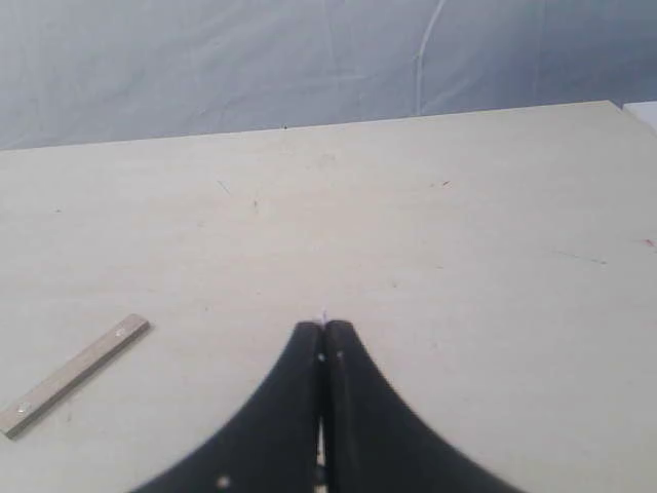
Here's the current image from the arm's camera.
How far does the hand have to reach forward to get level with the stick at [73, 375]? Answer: About 19.3 cm
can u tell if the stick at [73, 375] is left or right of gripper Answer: Left
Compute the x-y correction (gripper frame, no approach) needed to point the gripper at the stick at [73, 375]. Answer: 17.1 cm left and 14.7 cm down
